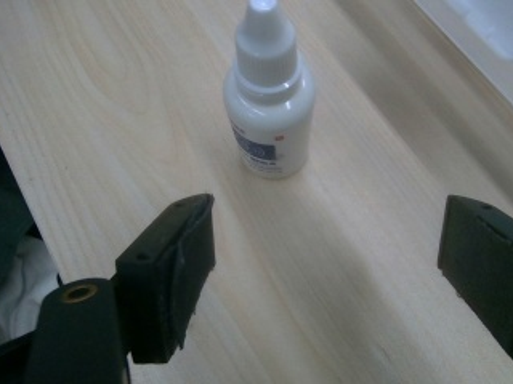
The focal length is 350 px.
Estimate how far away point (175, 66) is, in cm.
17.2
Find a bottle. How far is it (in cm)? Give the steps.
Location: (266, 104)
Endpoints: (223, 89), (315, 89)
Size in pixels = 315 − 223 = 92 px
Physical size ≈ 2.9 cm
Depth = focal length × physical size ÷ size in pixels = 350 × 2.9 ÷ 92 = 11.0 cm
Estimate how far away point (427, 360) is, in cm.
13.7
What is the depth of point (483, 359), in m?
0.137
